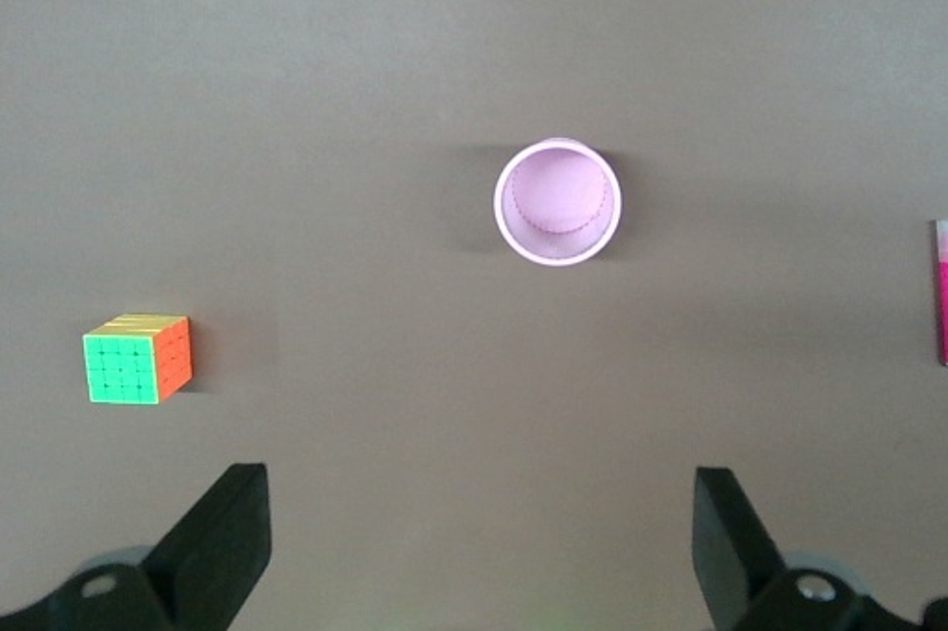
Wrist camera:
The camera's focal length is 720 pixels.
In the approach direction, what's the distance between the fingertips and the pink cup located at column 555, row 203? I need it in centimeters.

43.5 centimeters.

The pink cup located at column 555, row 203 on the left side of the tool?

No.

